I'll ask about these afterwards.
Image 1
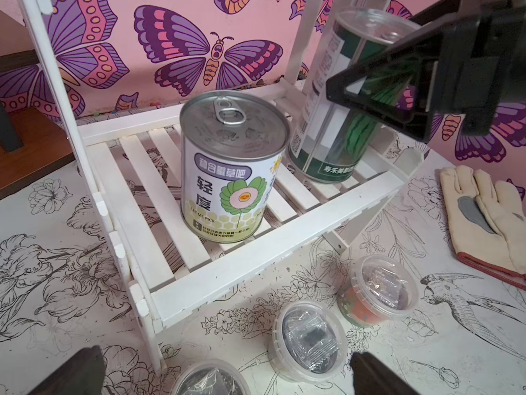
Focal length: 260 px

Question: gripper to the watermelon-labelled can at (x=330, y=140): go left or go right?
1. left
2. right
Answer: 2

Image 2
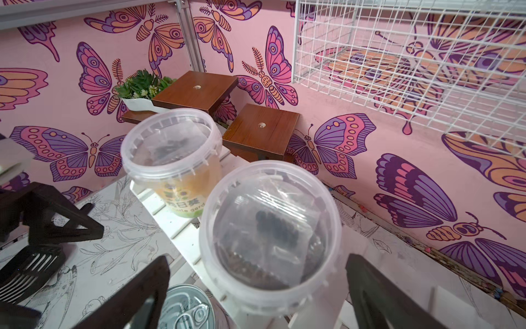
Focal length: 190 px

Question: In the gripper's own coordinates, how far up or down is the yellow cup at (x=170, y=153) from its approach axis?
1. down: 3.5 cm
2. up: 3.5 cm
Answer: 2

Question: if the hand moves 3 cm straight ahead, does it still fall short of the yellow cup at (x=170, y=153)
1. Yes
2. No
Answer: 1

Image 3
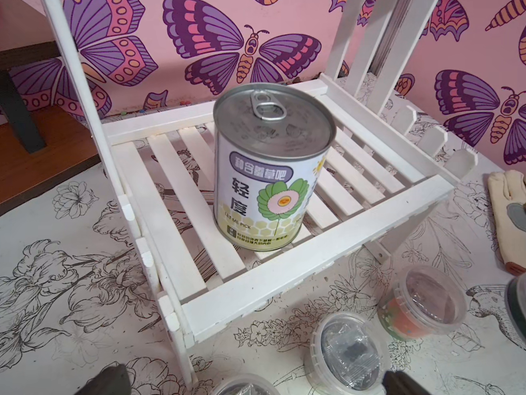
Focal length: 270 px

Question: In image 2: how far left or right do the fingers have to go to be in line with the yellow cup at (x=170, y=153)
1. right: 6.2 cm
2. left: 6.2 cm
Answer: 2

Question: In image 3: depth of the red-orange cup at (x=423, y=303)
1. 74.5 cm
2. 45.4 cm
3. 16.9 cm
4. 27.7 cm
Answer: 4

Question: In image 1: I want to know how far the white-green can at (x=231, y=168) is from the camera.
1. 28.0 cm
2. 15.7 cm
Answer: 2

